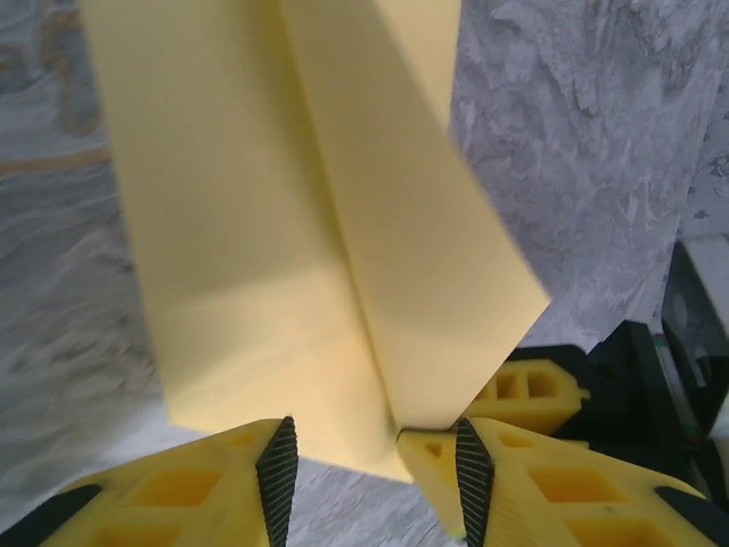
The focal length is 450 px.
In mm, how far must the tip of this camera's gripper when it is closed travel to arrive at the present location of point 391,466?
99

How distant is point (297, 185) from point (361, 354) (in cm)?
6.2

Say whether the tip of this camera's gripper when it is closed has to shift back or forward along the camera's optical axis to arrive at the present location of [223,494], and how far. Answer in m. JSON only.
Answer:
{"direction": "back", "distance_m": 0.032}

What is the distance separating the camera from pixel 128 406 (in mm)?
93

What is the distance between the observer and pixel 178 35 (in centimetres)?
8.1

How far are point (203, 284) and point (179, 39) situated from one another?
0.159ft

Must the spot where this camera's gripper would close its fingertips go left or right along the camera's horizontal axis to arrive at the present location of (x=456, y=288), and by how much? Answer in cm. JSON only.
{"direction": "right", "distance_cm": 1.9}

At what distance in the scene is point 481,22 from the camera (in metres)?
0.14

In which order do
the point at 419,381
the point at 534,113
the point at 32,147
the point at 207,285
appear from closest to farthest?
the point at 32,147 → the point at 207,285 → the point at 419,381 → the point at 534,113

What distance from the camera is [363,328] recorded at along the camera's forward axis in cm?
14.3

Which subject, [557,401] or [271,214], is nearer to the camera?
[271,214]

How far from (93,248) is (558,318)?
27.1 cm

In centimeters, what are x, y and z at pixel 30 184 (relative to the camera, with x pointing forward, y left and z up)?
(7.1, 5.5, 1.4)

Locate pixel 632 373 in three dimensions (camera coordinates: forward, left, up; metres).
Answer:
(0.157, -0.093, -0.035)

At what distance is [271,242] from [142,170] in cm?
3.4

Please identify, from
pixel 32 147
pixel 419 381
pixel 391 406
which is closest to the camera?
pixel 32 147

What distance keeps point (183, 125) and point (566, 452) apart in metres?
0.09

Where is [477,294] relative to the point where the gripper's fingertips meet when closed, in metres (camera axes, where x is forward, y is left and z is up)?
(0.010, -0.024, 0.030)

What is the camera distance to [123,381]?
9.1cm

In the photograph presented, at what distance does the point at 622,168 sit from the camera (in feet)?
0.98

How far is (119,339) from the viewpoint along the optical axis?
0.09 meters

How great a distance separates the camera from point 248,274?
106 millimetres

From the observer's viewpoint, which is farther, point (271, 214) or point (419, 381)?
point (419, 381)

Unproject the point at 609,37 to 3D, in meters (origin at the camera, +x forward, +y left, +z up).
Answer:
(0.224, -0.122, 0.120)

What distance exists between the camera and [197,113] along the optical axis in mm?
87

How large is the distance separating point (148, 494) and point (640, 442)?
5.75 inches

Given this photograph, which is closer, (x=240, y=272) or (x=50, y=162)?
(x=50, y=162)
